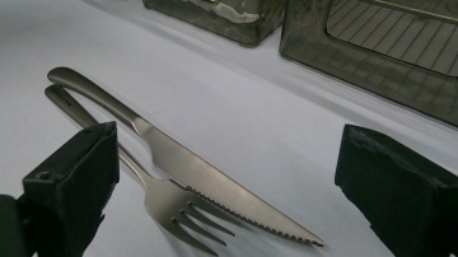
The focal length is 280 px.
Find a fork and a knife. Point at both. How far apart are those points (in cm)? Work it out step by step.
Fork: at (172, 202), depth ≈ 14.7 cm
Knife: at (180, 163), depth ≈ 16.4 cm
Gap in the image plane ≈ 1.8 cm
Depth gap = 16.4 - 14.7 = 1.7 cm
Straight-line distance = √(gap in the image plane² + depth gap²) = √(1.8² + 1.7²) = 2.5 cm
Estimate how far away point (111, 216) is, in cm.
14.6
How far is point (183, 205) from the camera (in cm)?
14.6
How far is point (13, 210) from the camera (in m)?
0.06
